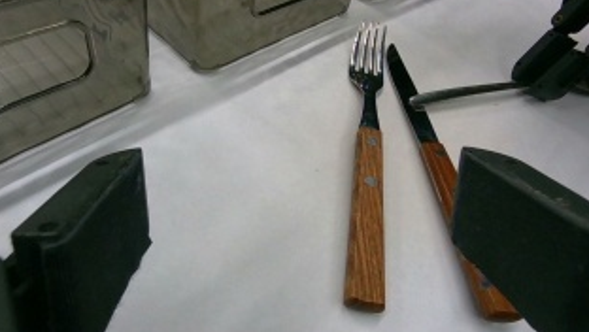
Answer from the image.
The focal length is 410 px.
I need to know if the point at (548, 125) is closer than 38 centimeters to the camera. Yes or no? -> yes
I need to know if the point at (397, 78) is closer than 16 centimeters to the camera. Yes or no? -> no
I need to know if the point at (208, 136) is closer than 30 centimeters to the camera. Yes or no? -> yes
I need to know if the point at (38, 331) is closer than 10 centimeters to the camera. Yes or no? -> yes
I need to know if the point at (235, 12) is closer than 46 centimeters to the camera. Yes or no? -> yes
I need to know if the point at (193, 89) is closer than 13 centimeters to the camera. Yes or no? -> no
